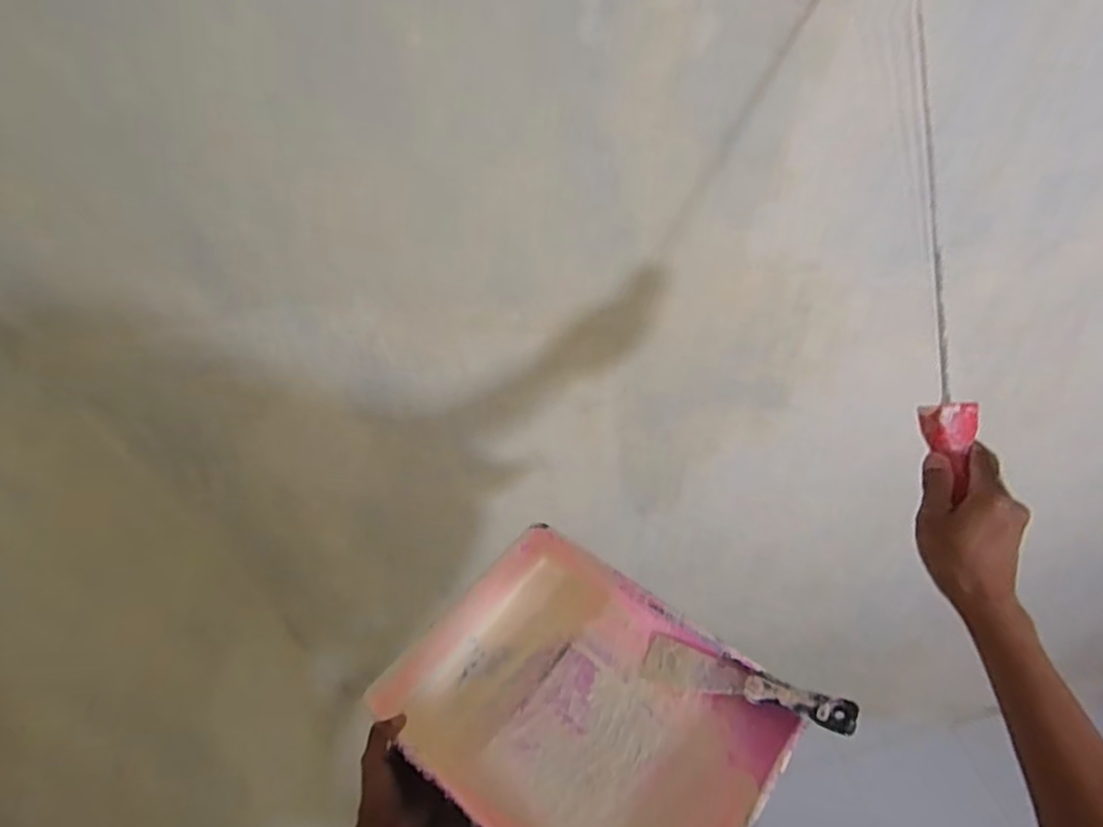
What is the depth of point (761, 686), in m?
0.603
